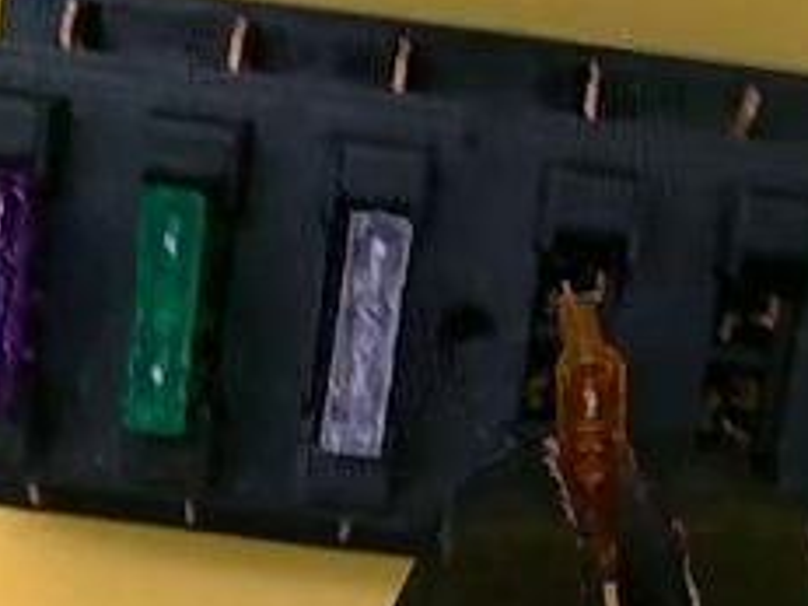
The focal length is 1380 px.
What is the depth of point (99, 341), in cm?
11.3
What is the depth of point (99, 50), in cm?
11.9
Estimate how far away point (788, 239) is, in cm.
10.9
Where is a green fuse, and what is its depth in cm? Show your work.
Position in the image: (173, 215)
Endpoints: (154, 436), (175, 188)
Size in pixels = √((175 - 154)² + (436 - 188)²) = 249 px
True size ≈ 2.0 cm
Distance from the camera = focal length · true size / size in pixels = 1380 · 2.0 / 249 = 11.1 cm
